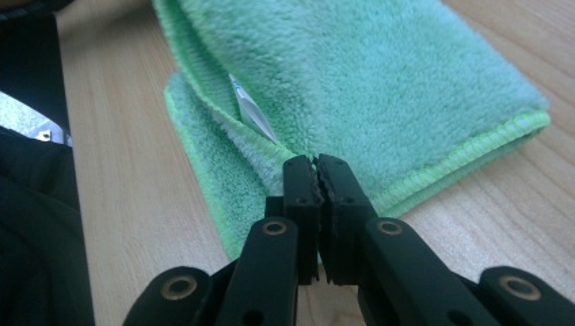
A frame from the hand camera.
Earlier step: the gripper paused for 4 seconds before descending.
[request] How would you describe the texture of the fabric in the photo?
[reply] The fabric has a soft, fuzzy pile with a stitched border.
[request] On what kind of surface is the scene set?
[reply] A light wood-grain tabletop
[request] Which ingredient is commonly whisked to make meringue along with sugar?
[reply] Egg whites
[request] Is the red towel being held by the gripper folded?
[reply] The towel is folded, but it is green rather than red.
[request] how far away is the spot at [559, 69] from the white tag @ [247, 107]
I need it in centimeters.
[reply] 13.3 cm.
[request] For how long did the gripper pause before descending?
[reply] 4 seconds
